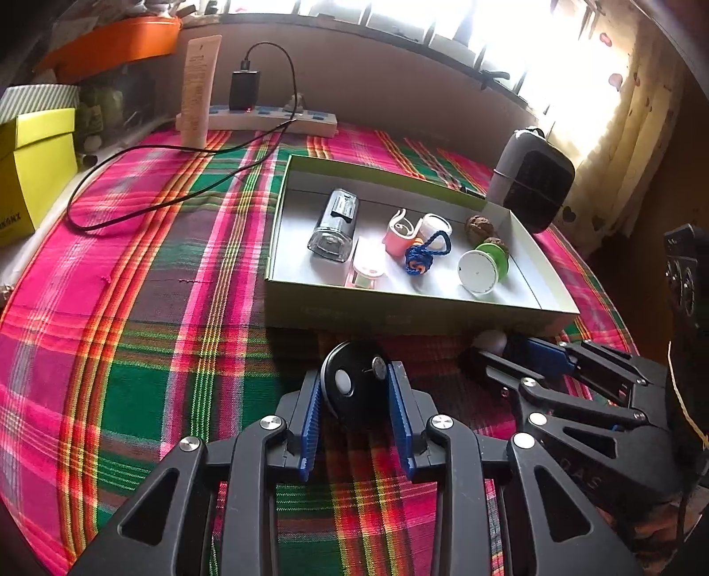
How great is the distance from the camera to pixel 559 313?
0.536 ft

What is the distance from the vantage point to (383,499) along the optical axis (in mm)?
97

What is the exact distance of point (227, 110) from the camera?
0.312 metres

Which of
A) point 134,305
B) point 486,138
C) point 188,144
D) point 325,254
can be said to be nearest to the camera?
point 134,305

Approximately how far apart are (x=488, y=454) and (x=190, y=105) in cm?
37.6

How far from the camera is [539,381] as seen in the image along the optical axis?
105mm

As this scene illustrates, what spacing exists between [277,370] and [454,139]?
641 millimetres

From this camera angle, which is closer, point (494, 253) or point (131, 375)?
point (131, 375)

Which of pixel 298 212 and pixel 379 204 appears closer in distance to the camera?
pixel 298 212

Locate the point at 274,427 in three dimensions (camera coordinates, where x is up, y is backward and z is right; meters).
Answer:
(-0.039, -0.076, -0.025)

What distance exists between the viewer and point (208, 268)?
0.152 meters

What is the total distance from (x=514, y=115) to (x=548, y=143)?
0.404 m

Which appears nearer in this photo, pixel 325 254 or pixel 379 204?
pixel 325 254

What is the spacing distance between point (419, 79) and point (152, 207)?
21.79 inches

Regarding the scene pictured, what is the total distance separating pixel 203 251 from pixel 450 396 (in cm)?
17.7

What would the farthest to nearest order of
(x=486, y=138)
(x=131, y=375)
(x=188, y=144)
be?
(x=486, y=138)
(x=188, y=144)
(x=131, y=375)

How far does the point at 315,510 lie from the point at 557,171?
41.0 centimetres

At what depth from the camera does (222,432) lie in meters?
0.099

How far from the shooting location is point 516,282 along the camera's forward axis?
9.11 inches

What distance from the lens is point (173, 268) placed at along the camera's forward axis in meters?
0.144

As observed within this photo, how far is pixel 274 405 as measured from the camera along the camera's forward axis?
0.375 ft

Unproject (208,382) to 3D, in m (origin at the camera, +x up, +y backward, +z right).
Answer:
(-0.038, -0.111, -0.068)

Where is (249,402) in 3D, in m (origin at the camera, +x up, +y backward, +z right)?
(-0.046, -0.111, -0.048)
